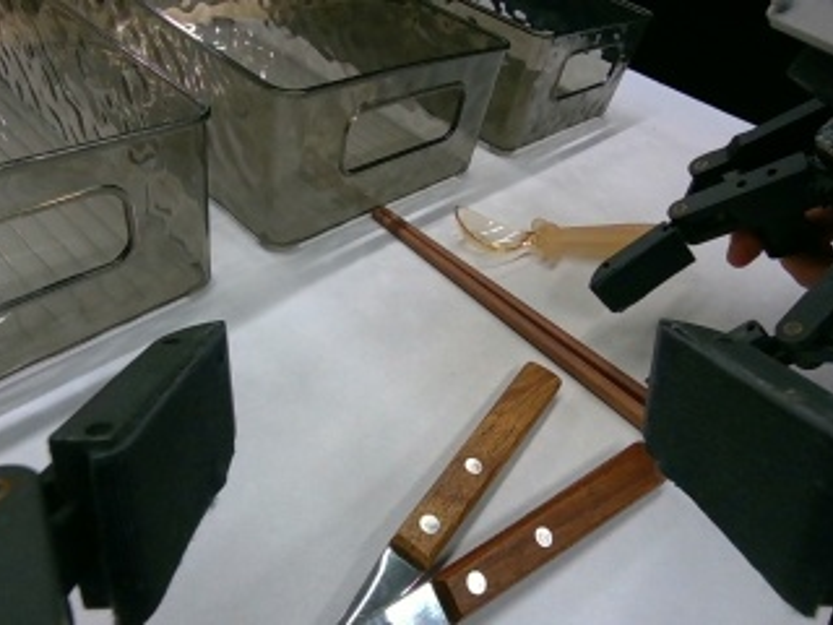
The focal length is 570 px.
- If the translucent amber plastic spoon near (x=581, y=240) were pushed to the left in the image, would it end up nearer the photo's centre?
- yes
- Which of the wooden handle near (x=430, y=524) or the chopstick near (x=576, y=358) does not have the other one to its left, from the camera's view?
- the wooden handle
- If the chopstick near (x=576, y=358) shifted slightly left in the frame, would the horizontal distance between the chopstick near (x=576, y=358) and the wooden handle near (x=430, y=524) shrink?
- yes
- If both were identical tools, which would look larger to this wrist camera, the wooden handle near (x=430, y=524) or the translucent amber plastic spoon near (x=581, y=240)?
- the wooden handle
